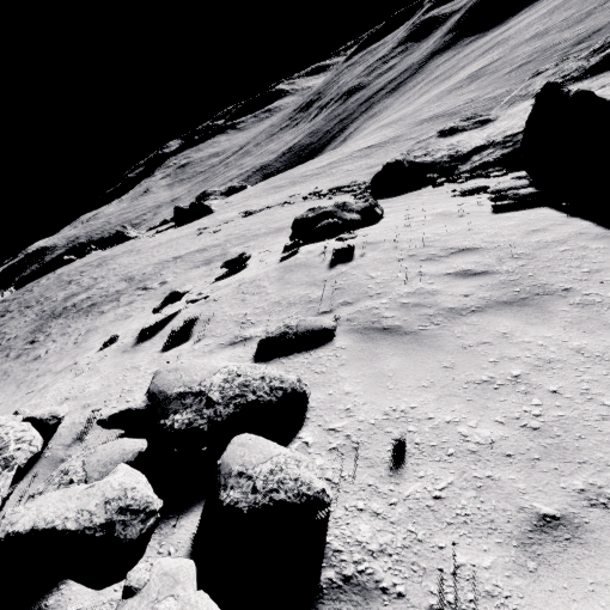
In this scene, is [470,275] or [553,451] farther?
[470,275]

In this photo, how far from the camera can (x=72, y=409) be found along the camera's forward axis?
5.56m

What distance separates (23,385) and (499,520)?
13.8 m

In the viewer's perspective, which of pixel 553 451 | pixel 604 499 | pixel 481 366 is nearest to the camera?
pixel 604 499

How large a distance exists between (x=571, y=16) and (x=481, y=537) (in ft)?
287

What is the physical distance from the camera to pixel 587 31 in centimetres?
5018

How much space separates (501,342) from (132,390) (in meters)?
4.94

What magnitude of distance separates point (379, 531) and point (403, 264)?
5.04 meters

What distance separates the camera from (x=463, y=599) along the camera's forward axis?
2.37 m

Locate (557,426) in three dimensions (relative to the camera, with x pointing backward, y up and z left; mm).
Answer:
(-3272, -977, -2043)

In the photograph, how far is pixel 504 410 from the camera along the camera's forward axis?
3.54 m

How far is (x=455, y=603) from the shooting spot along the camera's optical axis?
7.76 feet

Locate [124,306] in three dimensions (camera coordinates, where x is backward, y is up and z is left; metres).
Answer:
(-17.23, -0.05, 8.34)

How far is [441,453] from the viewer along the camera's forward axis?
129 inches

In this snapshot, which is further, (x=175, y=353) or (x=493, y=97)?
(x=493, y=97)

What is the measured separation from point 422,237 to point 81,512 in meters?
7.53

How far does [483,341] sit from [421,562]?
2.60m

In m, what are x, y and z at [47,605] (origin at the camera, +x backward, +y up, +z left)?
(-2.82, -2.22, 1.92)

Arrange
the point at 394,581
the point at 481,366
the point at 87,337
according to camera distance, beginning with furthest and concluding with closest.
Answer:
the point at 87,337, the point at 481,366, the point at 394,581

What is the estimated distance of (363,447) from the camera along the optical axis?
353 cm

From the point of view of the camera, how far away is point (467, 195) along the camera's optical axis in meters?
14.3

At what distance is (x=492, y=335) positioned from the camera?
15.0 ft

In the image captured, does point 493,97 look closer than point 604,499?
No
